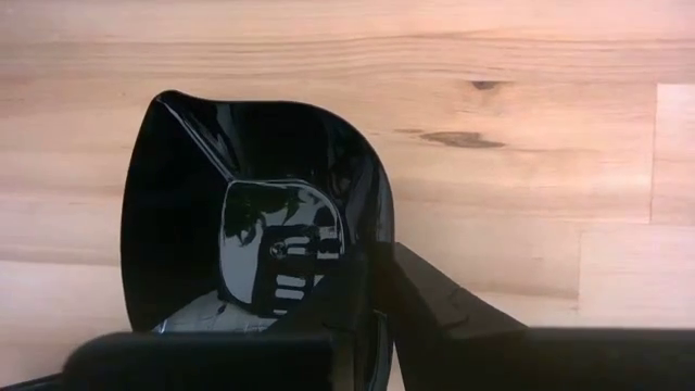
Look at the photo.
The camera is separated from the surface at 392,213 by 11.5 cm.
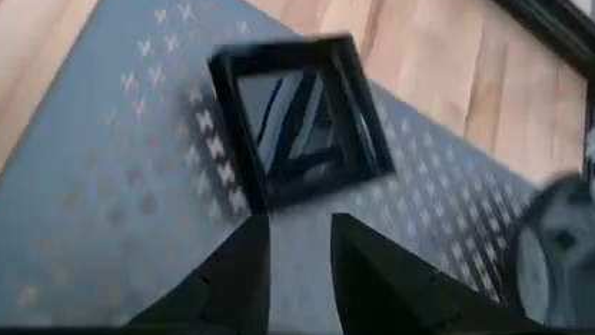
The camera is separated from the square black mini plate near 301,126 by 18.1 cm.
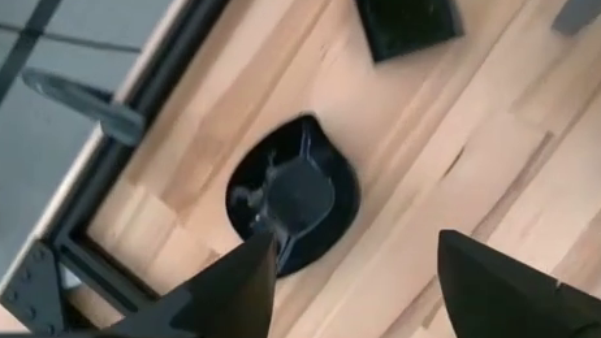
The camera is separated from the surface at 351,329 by 29.4 cm.
